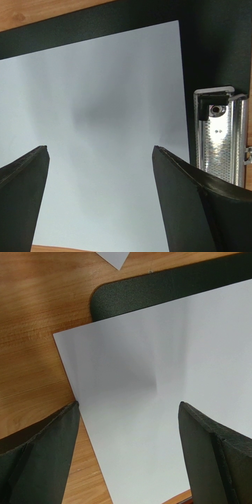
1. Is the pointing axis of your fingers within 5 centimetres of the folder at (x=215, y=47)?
No.
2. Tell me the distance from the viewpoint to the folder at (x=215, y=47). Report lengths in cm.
12.6
